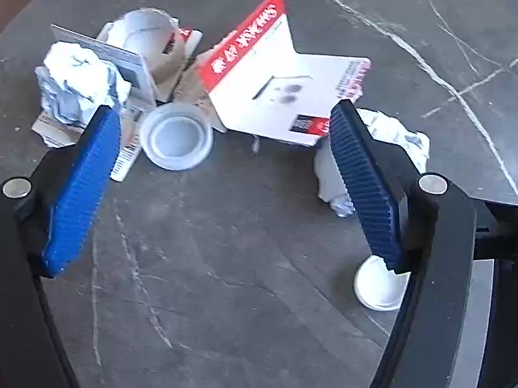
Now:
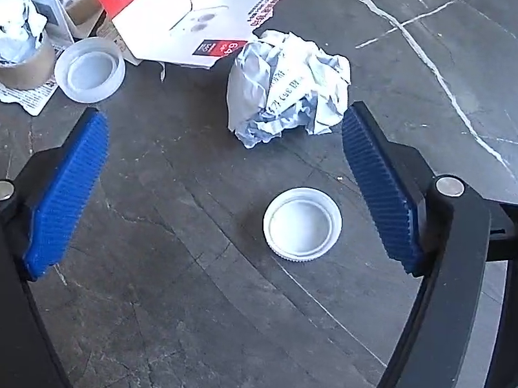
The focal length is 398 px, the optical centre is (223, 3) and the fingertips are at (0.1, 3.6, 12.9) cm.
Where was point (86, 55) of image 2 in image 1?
[169, 120]
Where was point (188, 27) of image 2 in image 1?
[276, 98]
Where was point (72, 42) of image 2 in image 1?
[155, 106]
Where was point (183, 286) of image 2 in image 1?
[284, 339]
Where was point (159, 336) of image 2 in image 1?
[264, 384]
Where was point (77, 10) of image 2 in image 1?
[159, 72]
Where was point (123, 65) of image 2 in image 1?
[210, 133]
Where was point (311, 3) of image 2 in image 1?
[379, 70]
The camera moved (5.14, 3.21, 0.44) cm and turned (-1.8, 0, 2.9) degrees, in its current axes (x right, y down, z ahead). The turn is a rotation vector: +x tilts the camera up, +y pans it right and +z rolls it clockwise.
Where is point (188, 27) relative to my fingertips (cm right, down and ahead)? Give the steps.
In image 1: (276, 98)
Lens distortion: small
Without the rotation = (276, 98) rotated by (1.8, 0, -2.9) degrees = (280, 82)
Disparity in x = 280 − 188 = 92 px
Pixels from centre = 280 − 223 = 57 px
Depth = (focal length × move right − pixels from centre × move ahead) / disparity = (398 × 5.14 − 57 × 0.44) / 92 = (2045.72 − 25.08) / 92 = 2020.64 / 92 = 22.0 cm
Right of the camera = (x − centre x) × depth / focal length = (188 − 223) × 22.0 / 398 = -1.9 cm
Down from the camera = (y − centre y) × depth / focal length = (27 − 3) × 22.0 / 398 = 1.3 cm
From the fingertips = (right, down, depth) − fingertips = (-1.9, 1.3, 22.0) − (0.1, 3.6, 12.9) = (-2.0, -2.3, 9.1) cm
Between the fingers? no
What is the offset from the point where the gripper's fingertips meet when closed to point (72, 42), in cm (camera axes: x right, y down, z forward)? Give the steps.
In image 1: (155, 106)
Lens distortion: too large to triangulate
Depth by eye ≈ 22.6 cm
Right of the camera ≈ -9.1 cm
Down from the camera ≈ 2.3 cm
From the fingertips = (right, down, depth) − fingertips = (-9.1, 2.3, 22.6) − (0.1, 3.6, 12.9) = (-9.2, -1.3, 9.7) cm
Between the fingers? no
